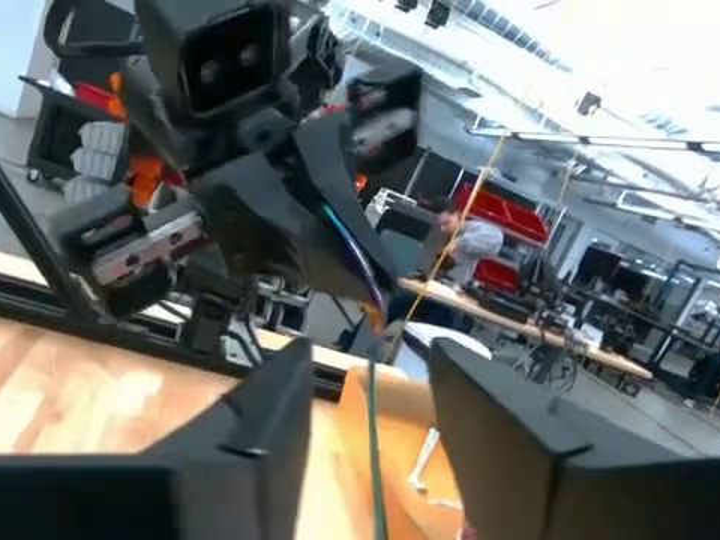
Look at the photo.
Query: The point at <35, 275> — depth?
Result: 60 centimeters
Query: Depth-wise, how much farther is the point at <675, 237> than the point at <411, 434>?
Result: 477 centimeters
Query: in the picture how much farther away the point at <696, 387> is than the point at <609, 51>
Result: 114 centimeters
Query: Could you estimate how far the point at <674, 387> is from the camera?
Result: 543 centimeters
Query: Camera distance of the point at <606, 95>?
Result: 478 centimeters
